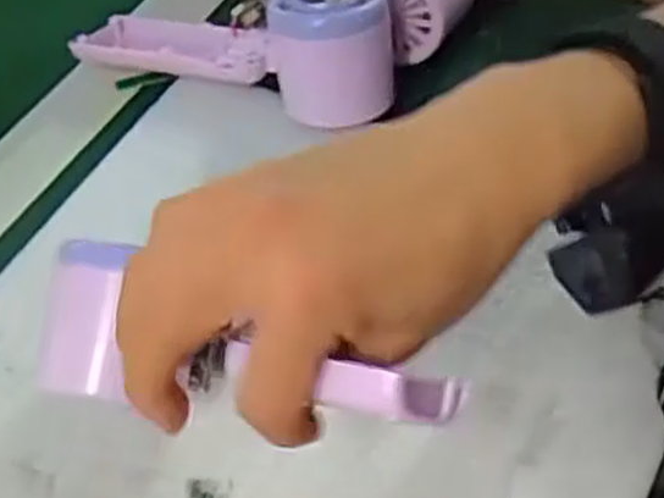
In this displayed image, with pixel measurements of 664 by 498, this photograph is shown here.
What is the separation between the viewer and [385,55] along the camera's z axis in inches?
16.17

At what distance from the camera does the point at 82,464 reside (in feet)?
1.121

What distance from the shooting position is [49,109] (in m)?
0.461

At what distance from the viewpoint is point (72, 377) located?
314mm

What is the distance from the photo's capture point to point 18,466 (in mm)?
341

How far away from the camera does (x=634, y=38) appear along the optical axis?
0.283 meters

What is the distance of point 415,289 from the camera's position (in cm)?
24.3

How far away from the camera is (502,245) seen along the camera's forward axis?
256 mm

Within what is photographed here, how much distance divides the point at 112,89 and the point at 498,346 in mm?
249

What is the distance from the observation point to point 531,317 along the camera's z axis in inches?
13.86

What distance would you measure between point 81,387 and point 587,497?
18.3cm

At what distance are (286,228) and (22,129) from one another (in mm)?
262

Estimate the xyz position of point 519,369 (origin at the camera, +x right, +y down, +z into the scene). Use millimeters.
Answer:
(75, 48, 345)

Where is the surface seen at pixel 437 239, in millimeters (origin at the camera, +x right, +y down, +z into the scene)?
(29, -2, 242)

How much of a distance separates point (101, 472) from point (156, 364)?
10.3 cm

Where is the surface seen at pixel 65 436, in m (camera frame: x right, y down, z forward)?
(-0.101, 0.072, 0.347)

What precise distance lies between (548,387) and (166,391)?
0.155 metres
